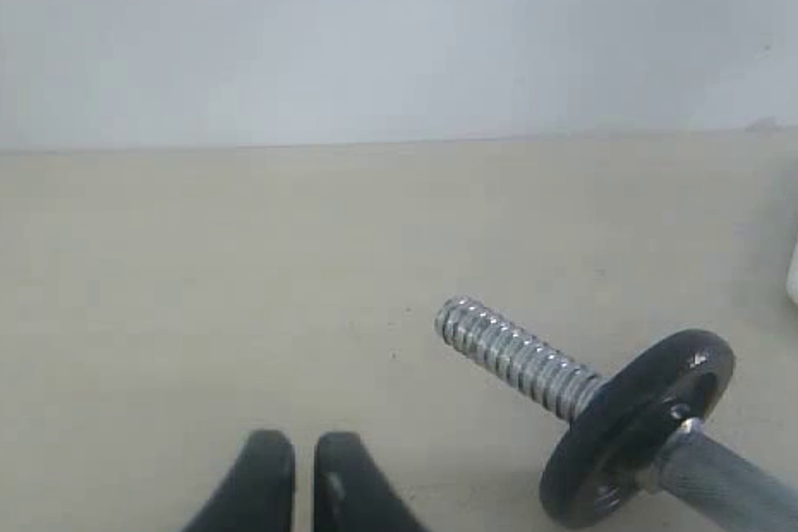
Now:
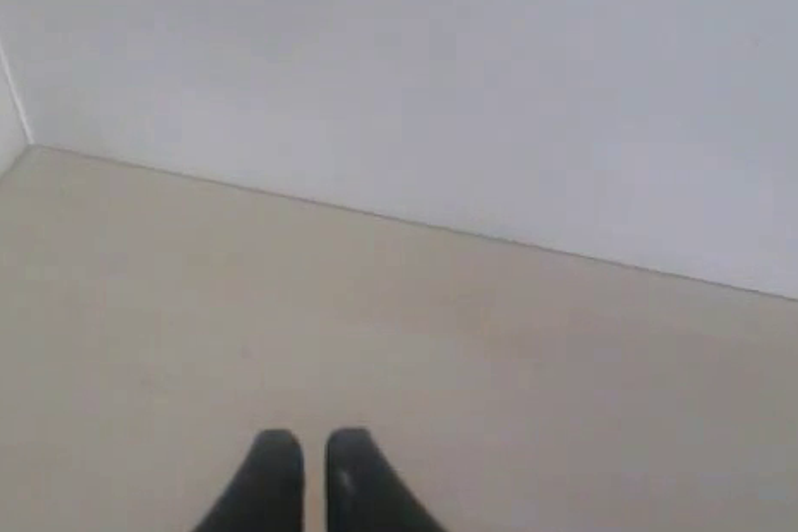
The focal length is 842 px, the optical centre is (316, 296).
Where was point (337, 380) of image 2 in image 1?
[109, 241]
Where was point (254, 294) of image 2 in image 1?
[12, 208]
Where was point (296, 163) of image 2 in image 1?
[28, 101]
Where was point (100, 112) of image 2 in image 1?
out of view
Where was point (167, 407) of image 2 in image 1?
out of view
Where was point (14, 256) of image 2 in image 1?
out of view
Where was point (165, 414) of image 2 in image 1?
out of view
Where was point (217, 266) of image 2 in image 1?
out of view
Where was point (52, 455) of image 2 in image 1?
out of view
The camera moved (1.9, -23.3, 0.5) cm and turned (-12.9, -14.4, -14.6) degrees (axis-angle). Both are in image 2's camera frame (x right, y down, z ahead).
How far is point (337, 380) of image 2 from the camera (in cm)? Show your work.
Match in image 1: (109, 241)
Lens distortion: small
With the camera's turn undone = (109, 241) rotated by (12.9, 14.4, 14.6) degrees = (364, 24)
Disparity in y = 24 − 380 = -356 px
Pixels from centre = 24 − 296 = -272 px
Depth = (focal length × move down − pixels from centre × move ahead) ÷ disparity = (842 × (-23.3) − (-272) × 0.5) ÷ (-356) = (-19618.6 − (-136)) ÷ (-356) = -19482.6 ÷ (-356) = 54.7 cm
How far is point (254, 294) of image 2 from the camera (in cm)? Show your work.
Match in image 1: (12, 208)
Lens distortion: small
With the camera's turn undone = (12, 208) rotated by (12.9, 14.4, 14.6) degrees = (279, -29)
Disparity in y = -29 − 294 = -323 px
Pixels from centre = -29 − 296 = -325 px
Depth = (focal length × move down − pixels from centre × move ahead) ÷ disparity = (842 × (-23.3) − (-325) × 0.5) ÷ (-323) = (-19618.6 − (-162.5)) ÷ (-323) = -19456.1 ÷ (-323) = 60.2 cm
